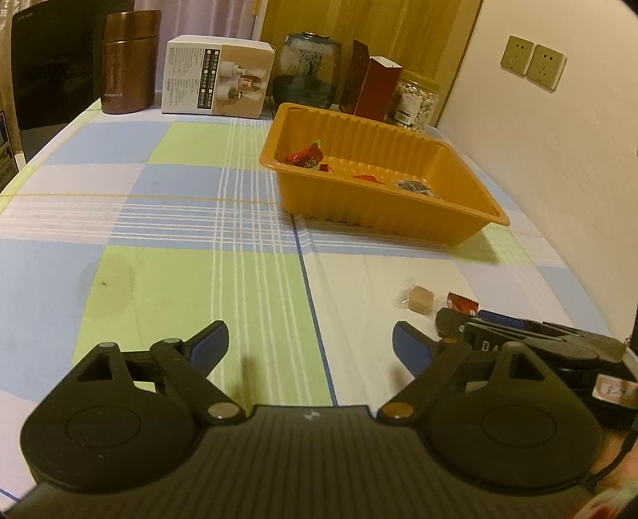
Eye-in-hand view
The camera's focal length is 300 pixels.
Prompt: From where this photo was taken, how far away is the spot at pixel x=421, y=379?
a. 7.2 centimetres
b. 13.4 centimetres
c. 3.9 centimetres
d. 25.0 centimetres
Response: a.

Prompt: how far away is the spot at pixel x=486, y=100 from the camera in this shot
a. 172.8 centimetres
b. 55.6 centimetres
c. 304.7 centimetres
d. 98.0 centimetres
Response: b.

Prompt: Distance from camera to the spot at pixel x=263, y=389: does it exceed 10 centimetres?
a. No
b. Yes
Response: b.

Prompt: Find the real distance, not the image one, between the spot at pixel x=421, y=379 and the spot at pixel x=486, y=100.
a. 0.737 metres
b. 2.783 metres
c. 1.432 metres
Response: a.

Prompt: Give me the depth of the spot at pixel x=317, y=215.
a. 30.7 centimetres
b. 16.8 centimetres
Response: a.

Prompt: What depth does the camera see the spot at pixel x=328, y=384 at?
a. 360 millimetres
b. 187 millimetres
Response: b.

